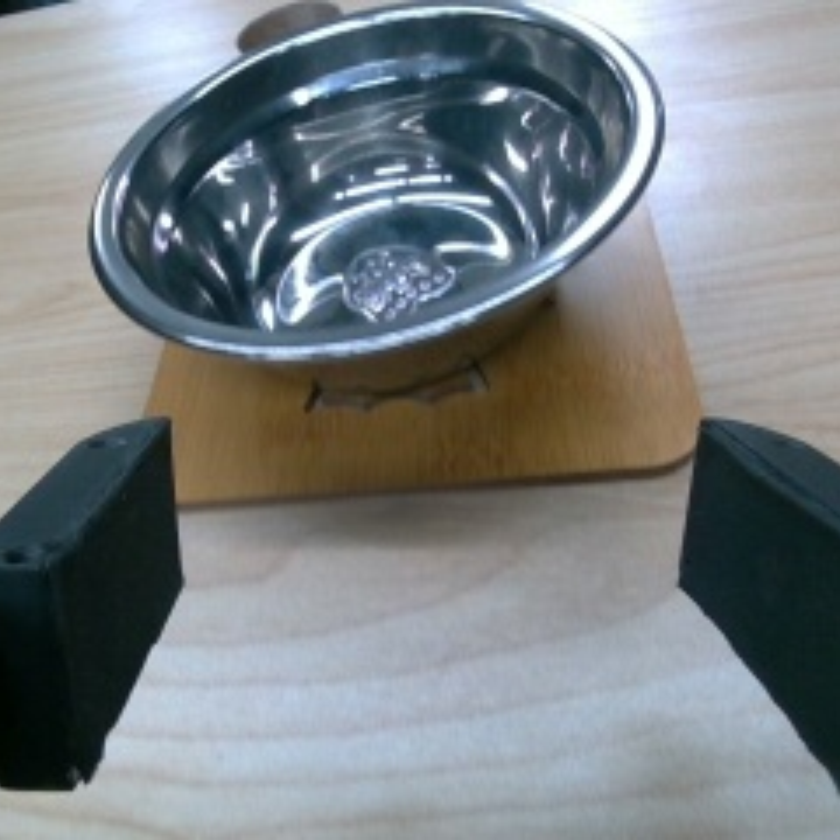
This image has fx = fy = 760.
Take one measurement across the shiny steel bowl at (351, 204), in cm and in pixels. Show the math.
True span: about 12.6 cm
Opposite edges: (119, 305), (655, 91)
Span in pixels = sqrt((655 - 119)^2 + (305 - 91)^2) = 577 px
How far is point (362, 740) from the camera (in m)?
0.146
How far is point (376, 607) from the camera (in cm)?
16.2
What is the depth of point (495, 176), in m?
0.215
